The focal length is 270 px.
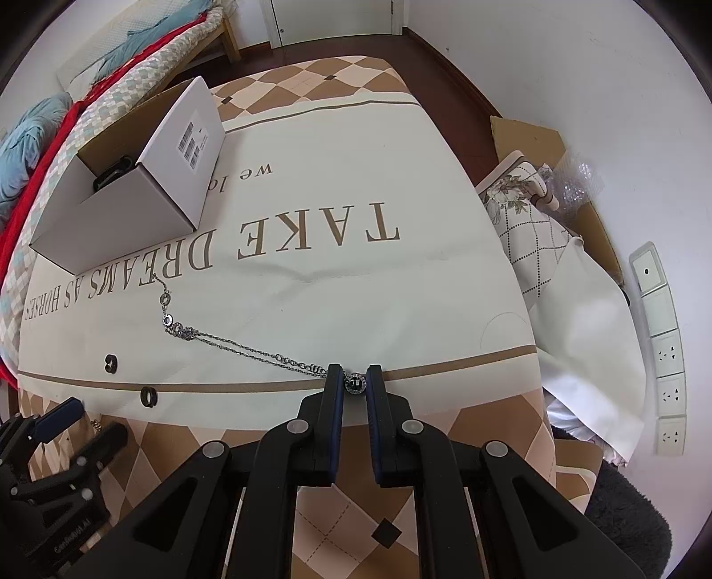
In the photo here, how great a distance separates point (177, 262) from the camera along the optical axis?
15.7 centimetres

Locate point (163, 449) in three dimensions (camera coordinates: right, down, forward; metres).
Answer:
(-0.115, 0.088, 0.118)

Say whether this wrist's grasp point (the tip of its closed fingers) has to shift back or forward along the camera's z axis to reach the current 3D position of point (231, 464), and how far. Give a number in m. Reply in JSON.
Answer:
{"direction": "back", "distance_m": 0.069}

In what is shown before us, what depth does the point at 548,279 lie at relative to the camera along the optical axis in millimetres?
389

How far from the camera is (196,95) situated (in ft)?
0.456

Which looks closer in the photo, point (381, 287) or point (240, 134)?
point (381, 287)

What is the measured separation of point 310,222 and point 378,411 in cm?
11.8

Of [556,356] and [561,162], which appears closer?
[556,356]

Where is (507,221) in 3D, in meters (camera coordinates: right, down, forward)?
(0.283, -0.151, 0.437)

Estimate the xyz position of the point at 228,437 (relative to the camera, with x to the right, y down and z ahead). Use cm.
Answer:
(-6.7, 7.1, 12.1)

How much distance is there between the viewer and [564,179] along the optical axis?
0.451m

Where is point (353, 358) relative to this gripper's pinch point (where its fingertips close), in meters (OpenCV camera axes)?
(-0.001, -0.009, 0.003)

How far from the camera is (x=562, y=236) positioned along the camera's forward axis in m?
0.437

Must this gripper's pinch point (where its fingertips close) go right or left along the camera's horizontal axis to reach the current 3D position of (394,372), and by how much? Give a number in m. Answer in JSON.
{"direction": "right", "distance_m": 0.019}

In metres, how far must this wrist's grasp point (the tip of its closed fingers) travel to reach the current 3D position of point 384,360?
0.016

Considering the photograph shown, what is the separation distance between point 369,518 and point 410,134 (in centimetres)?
25.6

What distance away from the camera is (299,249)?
154 mm

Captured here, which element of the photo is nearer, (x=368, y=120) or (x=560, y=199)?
(x=368, y=120)

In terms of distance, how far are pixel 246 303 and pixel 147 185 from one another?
0.094 meters

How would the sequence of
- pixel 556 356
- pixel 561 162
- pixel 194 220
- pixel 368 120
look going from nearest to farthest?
pixel 194 220 → pixel 368 120 → pixel 556 356 → pixel 561 162

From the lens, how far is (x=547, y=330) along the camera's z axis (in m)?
0.384

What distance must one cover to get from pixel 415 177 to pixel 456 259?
6.7 centimetres

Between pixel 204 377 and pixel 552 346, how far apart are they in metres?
0.488

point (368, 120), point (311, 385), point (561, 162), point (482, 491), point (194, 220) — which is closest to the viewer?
point (482, 491)

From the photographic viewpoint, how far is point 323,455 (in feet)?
0.219

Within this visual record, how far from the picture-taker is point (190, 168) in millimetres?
149

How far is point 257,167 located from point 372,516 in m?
0.236
